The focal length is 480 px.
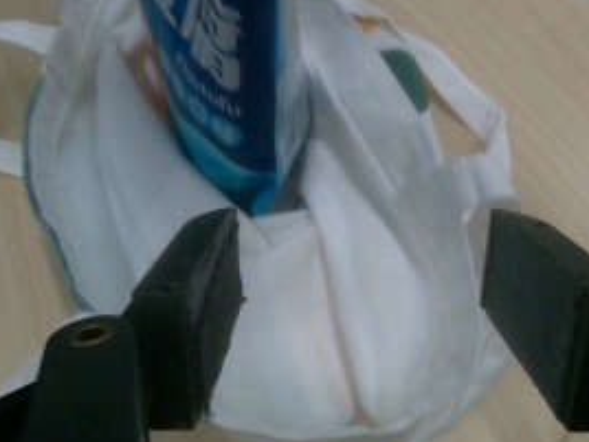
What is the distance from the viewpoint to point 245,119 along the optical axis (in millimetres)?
183

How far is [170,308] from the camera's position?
0.229ft

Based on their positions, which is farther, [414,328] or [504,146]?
[504,146]

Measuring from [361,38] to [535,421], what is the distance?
211 mm

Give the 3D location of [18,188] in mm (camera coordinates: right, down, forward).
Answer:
(-165, -20, 294)

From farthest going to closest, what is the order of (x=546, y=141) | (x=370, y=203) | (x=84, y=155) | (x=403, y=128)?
(x=546, y=141), (x=84, y=155), (x=370, y=203), (x=403, y=128)

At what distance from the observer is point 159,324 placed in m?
0.07

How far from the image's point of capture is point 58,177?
0.25m

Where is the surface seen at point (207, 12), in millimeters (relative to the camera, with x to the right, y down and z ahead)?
(-27, -66, 150)

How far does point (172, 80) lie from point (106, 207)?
98 mm

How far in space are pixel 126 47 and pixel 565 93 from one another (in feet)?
0.95

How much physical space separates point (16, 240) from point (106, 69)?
4.38 inches

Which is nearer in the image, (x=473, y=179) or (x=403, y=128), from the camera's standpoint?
(x=473, y=179)

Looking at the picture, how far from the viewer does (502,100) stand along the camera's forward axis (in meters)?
0.32

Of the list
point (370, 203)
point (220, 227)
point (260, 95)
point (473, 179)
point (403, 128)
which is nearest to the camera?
point (220, 227)

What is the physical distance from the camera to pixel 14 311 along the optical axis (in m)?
0.26

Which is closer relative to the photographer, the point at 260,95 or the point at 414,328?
the point at 260,95

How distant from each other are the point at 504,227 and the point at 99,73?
0.24 m

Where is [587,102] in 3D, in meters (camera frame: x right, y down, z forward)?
(0.206, -0.083, 0.322)

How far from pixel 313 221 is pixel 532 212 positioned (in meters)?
0.15

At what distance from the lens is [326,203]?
0.774 feet

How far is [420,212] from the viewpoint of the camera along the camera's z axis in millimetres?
222

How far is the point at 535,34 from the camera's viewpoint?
348mm
